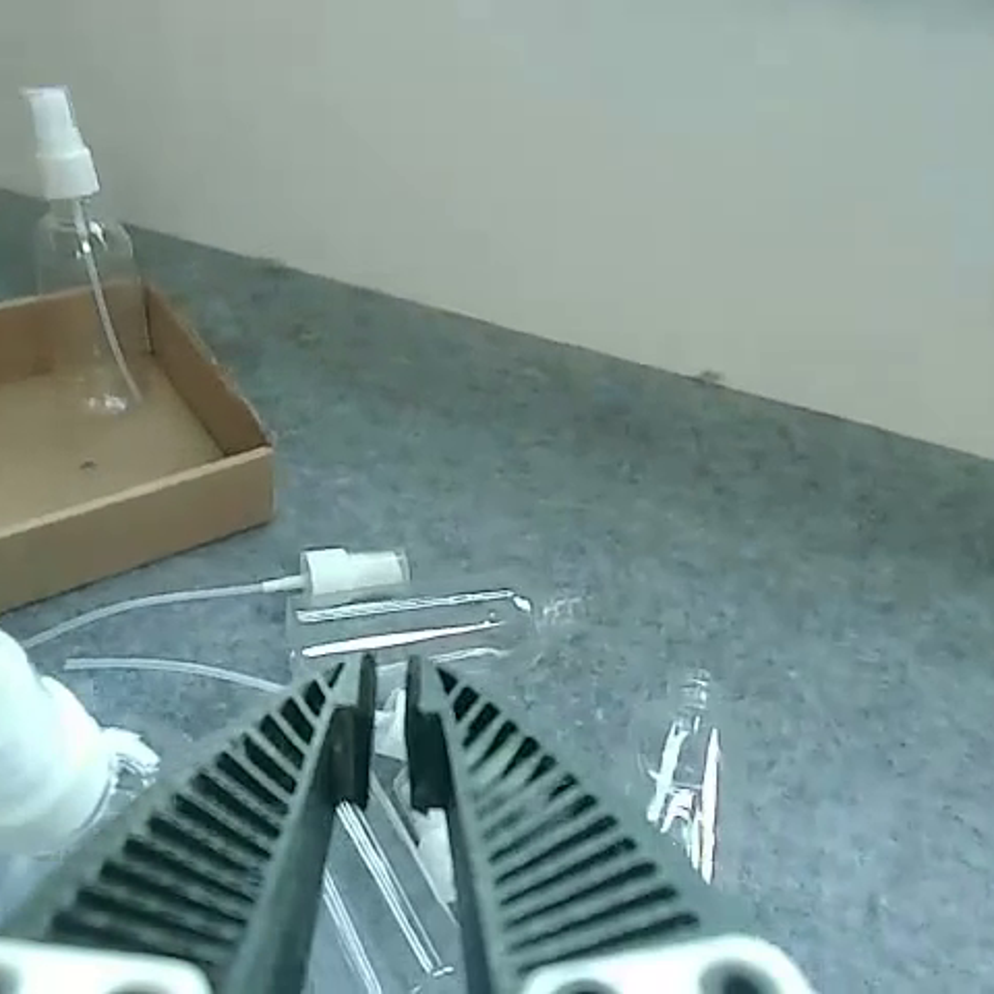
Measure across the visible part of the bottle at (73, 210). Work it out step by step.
Physical span ≈ 14.8 cm
Opposite edges: (49, 87), (114, 412)
Span in pixels = sqrt((114 - 49)^2 + (412 - 87)^2) = 331 px
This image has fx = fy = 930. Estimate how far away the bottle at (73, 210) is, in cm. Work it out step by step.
Depth = focal length * physical span / span in pixels = 930 * 14.8 / 331 = 41.6 cm
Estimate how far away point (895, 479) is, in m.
0.477
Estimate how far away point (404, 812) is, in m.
0.316
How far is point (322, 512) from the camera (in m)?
0.418
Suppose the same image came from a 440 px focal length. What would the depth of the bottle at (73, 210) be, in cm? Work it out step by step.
Depth = focal length * physical span / span in pixels = 440 * 14.8 / 331 = 19.7 cm
